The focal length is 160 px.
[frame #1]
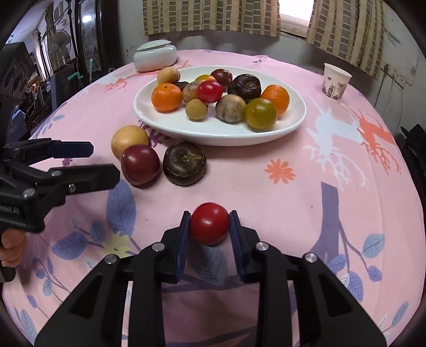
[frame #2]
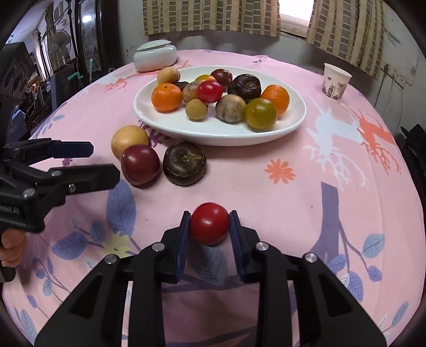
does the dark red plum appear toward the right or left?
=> left
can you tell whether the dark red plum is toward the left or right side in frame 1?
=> left
